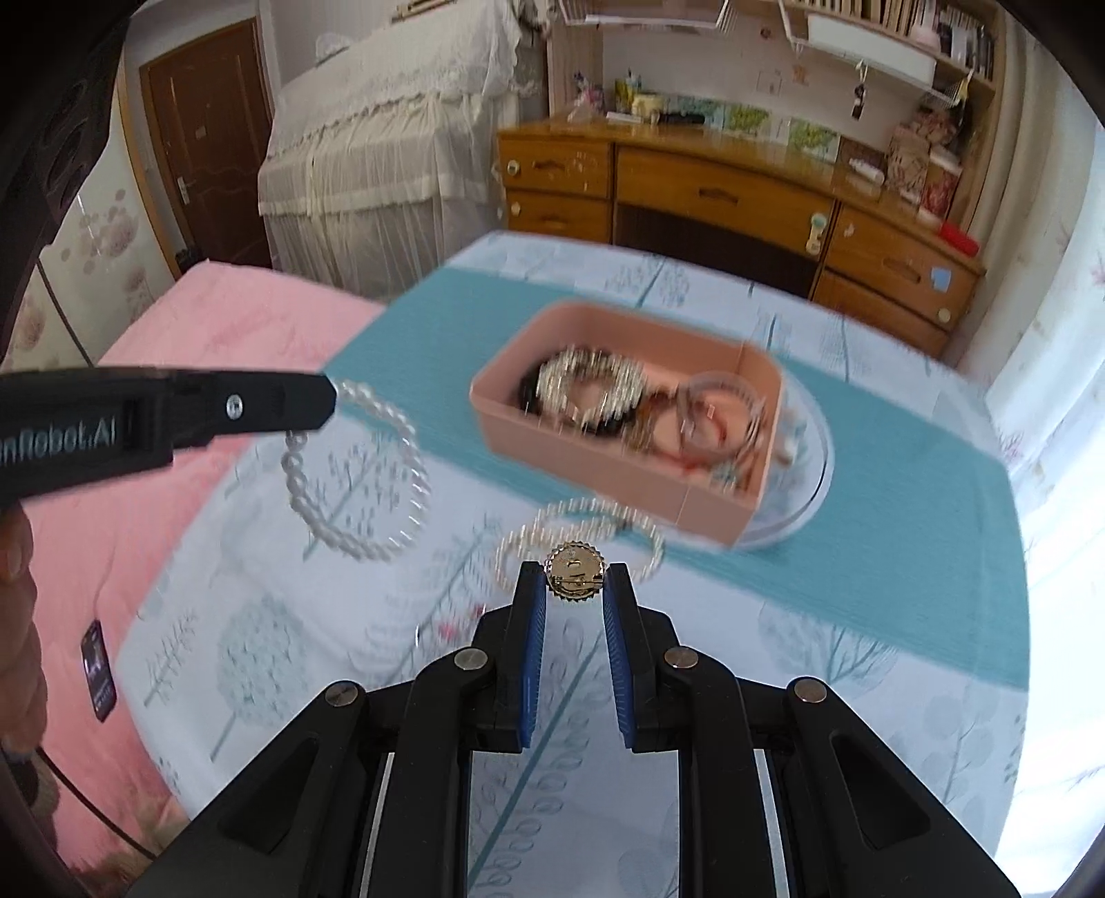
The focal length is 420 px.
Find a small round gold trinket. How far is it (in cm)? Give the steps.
Pixel: (572, 568)
Edge pixels: (575, 541), (575, 602)
Apparent size = 602 - 541 = 61 px
Real size: about 1.9 cm
Distance = focal length * real size / apparent size = 420 * 1.9 / 61 = 13.1 cm
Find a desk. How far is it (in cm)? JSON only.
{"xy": [864, 657], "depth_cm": 18.4}
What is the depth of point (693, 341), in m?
0.283
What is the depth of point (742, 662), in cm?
19.1
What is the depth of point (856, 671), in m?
0.179
